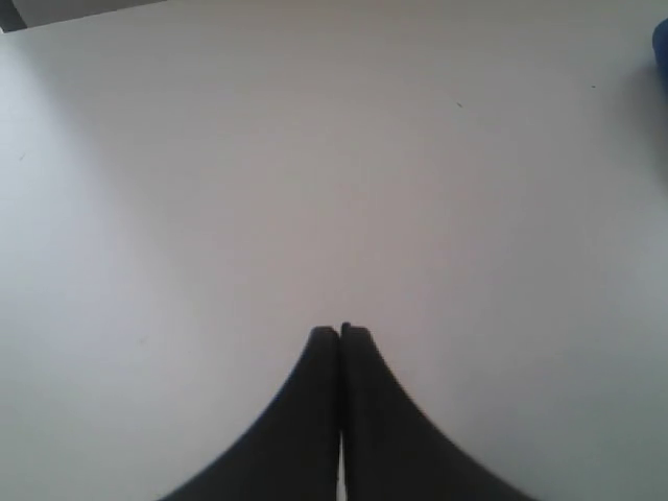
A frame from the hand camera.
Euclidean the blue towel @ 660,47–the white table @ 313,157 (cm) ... 26.4
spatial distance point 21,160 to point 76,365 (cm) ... 23.9
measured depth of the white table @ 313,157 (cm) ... 38.4
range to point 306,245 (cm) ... 32.0
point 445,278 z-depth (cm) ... 28.5
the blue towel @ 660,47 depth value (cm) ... 37.6
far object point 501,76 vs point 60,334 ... point 501,76
